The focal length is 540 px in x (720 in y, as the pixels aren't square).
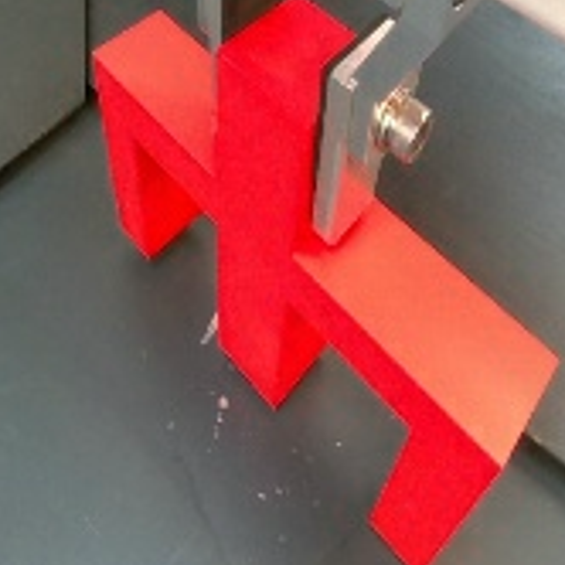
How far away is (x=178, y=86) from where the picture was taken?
0.174 m

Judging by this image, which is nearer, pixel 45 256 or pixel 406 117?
pixel 406 117

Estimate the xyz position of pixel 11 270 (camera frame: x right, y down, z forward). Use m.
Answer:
(-0.118, -0.004, 0.227)

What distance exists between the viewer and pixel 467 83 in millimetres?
201

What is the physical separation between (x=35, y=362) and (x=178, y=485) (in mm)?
70

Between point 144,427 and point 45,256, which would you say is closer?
point 144,427

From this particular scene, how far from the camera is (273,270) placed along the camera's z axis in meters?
0.155

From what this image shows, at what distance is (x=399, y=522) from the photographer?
167 millimetres

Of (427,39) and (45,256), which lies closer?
(427,39)

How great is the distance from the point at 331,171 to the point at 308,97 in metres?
0.015

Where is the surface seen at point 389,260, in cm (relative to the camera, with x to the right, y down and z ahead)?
(2.9, -0.5, 14.7)

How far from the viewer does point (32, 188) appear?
25.1 centimetres

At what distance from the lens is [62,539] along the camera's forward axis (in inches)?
6.87

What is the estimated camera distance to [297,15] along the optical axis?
0.140m

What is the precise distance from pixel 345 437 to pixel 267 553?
0.142 ft

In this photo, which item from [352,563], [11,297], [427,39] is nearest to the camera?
[427,39]

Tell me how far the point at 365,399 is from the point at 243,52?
11.6cm

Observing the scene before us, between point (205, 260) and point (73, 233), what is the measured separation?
0.206ft

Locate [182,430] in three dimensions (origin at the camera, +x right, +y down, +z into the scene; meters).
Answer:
(-0.037, 0.041, 0.196)

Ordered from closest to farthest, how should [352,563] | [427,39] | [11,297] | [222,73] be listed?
[427,39], [222,73], [352,563], [11,297]

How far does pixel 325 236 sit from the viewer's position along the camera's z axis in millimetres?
137

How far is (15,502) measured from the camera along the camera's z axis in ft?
0.587
